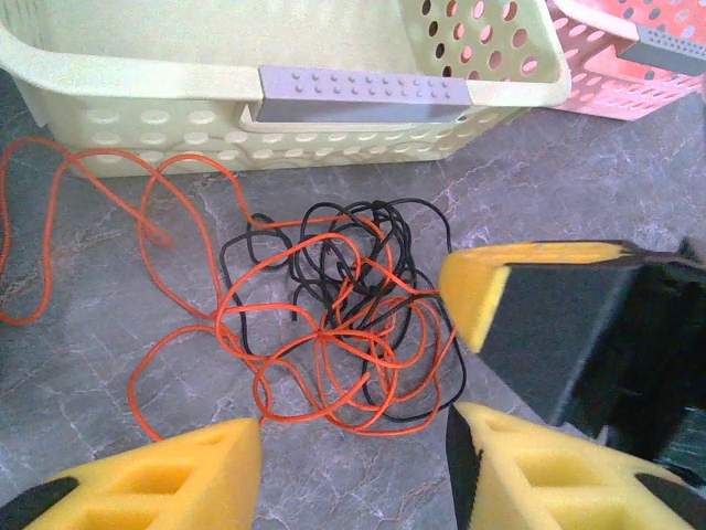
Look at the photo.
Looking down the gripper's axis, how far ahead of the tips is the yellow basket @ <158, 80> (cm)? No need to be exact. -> ~5 centimeters
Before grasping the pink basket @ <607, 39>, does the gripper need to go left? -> No
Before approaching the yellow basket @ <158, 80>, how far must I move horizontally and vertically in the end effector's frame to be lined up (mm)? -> Left 51 millimeters, up 67 millimeters
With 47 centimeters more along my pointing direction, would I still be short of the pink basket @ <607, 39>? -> No
